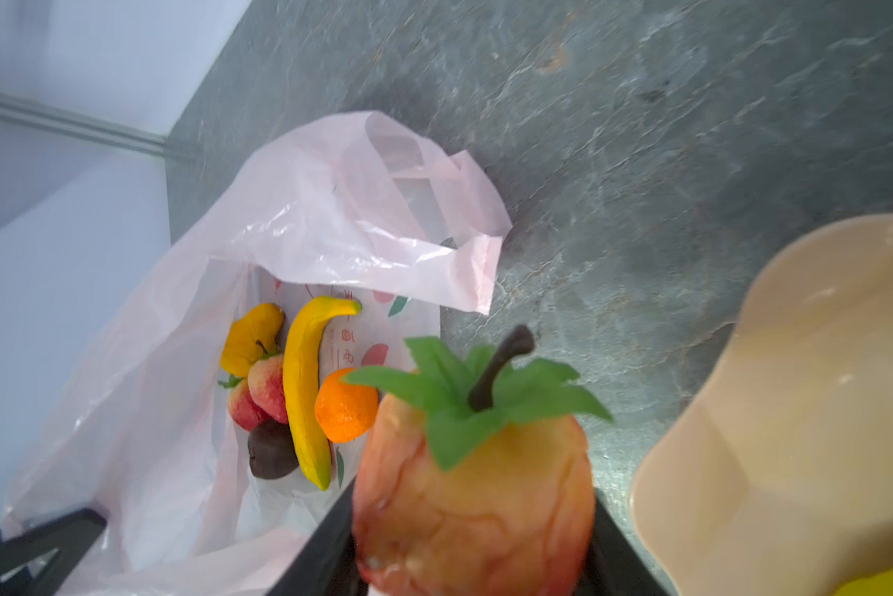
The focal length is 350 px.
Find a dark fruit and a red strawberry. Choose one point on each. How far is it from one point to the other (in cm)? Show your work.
Dark fruit: at (270, 451), depth ~ 37.7 cm
Red strawberry: at (473, 505), depth ~ 6.3 cm
Offset in the image plane ~ 23.9 cm
Depth offset = 37.7 - 6.3 = 31.4 cm
Total distance = sqrt(offset in the image plane**2 + depth offset**2) = sqrt(23.9**2 + 31.4**2) = 39.5 cm
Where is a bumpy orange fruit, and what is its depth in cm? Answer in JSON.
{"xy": [346, 404], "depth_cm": 31.2}
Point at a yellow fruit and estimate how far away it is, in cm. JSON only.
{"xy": [251, 335], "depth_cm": 41.4}
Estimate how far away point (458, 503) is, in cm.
6.3
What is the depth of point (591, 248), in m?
0.21
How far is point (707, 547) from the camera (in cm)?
14.6
